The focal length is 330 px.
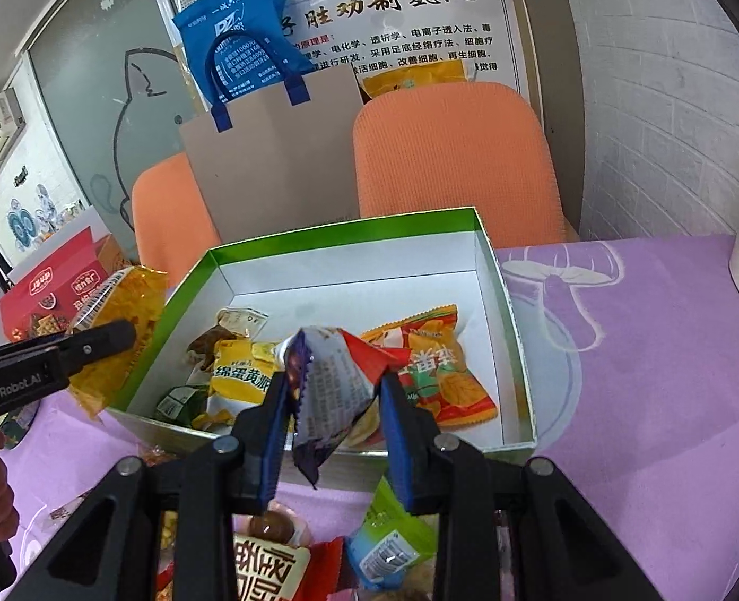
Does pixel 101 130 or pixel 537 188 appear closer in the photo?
pixel 537 188

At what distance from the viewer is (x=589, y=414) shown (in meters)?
0.172

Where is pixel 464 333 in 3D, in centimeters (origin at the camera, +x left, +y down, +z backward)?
(-7.7, 2.6, -25.3)

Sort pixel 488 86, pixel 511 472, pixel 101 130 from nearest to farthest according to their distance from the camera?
pixel 511 472, pixel 488 86, pixel 101 130

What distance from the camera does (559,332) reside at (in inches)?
8.97

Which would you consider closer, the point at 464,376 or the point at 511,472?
the point at 511,472

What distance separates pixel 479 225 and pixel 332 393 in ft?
0.629

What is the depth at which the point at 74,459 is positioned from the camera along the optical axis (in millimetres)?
205

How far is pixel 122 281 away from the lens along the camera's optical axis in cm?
18.2

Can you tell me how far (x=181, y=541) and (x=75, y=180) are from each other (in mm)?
1713

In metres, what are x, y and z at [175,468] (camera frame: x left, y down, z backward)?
(0.049, 0.045, -0.066)

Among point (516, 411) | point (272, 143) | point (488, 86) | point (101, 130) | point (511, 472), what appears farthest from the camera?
point (101, 130)

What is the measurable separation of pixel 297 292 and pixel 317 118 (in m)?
0.427

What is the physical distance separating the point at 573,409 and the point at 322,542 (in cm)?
17.9

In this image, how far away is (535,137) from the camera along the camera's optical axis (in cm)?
46.4

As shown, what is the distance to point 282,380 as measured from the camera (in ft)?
0.350

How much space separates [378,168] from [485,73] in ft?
1.577

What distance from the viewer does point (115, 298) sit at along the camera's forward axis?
0.571 feet

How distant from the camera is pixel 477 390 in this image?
0.647 ft

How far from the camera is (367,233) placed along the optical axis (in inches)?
11.52

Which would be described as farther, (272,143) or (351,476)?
(272,143)

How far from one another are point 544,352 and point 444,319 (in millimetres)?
84

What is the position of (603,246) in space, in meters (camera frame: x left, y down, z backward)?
(-0.257, -0.057, -0.285)
